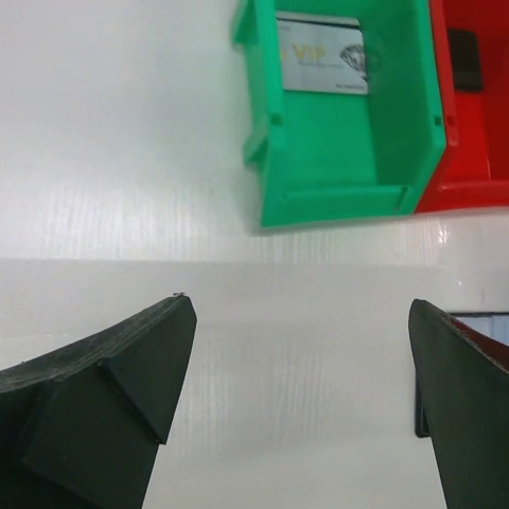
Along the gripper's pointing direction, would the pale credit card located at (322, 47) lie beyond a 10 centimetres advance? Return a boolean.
True
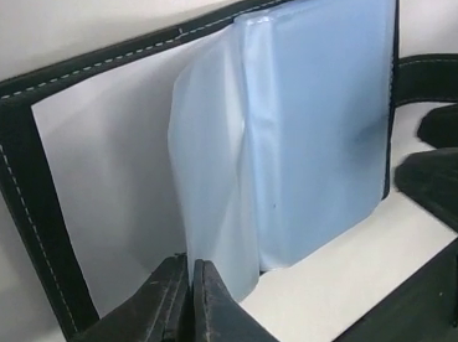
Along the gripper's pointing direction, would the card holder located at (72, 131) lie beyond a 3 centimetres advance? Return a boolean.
False
